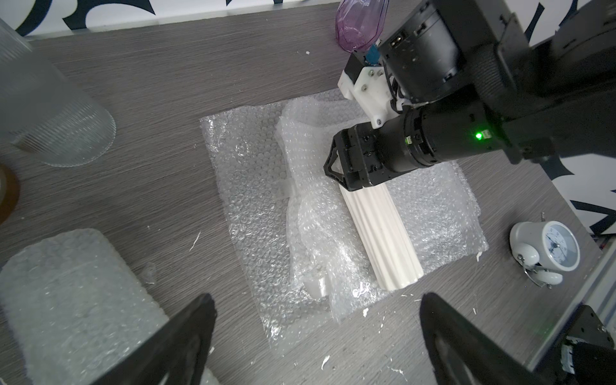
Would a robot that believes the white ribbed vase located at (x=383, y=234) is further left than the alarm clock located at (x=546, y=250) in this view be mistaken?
no
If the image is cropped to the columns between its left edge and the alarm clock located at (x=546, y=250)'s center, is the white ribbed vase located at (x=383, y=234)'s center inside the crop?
yes
